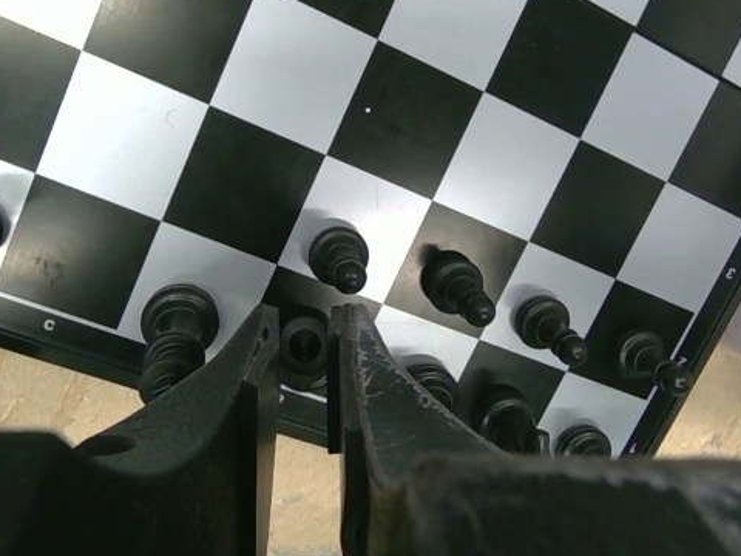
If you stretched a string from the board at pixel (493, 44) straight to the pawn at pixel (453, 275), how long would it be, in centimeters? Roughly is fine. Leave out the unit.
6

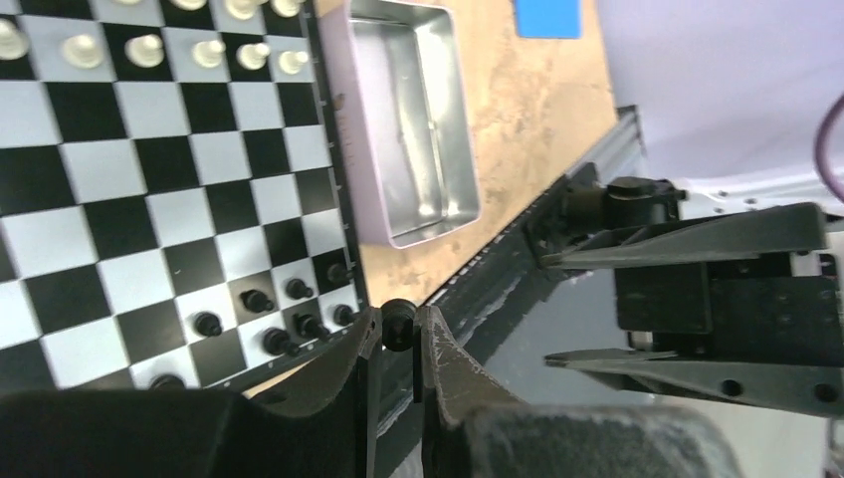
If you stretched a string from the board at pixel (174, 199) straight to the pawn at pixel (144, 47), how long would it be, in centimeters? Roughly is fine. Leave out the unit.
9

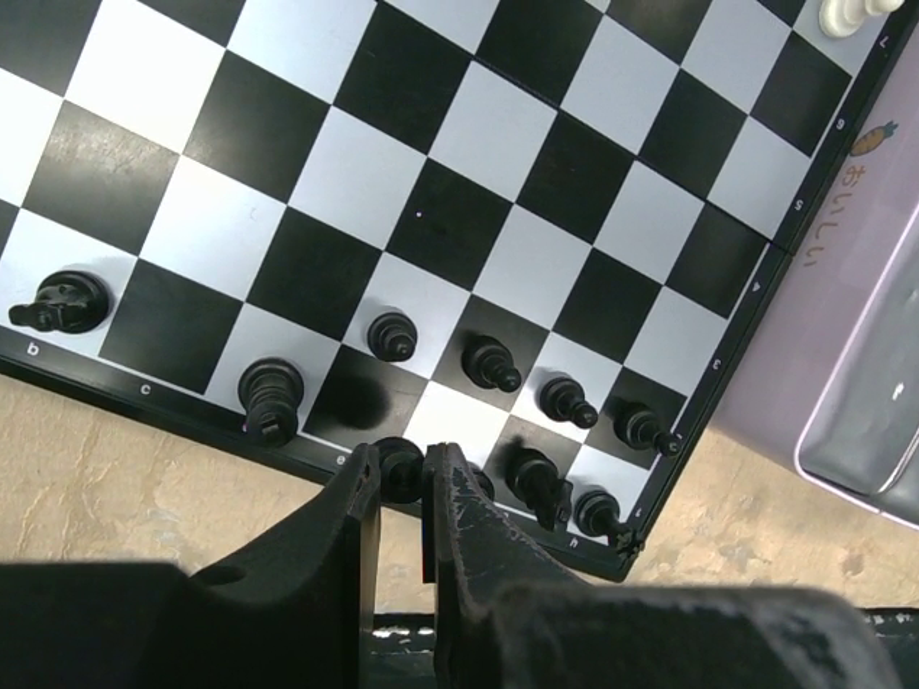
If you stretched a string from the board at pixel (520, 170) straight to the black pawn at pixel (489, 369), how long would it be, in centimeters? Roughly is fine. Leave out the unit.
6

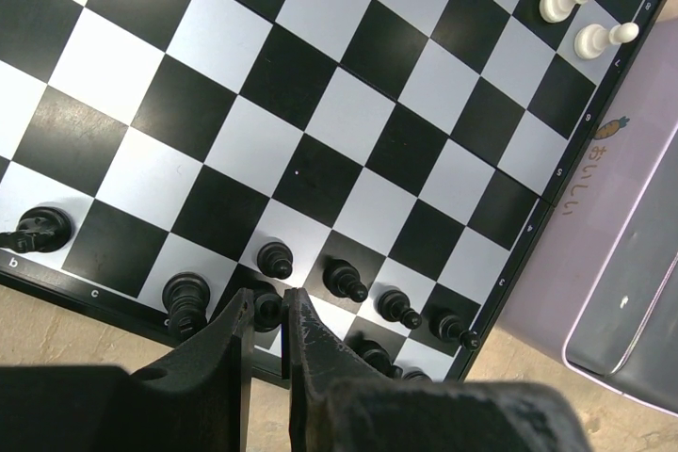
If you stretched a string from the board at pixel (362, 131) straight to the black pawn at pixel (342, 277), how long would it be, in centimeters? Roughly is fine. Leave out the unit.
7

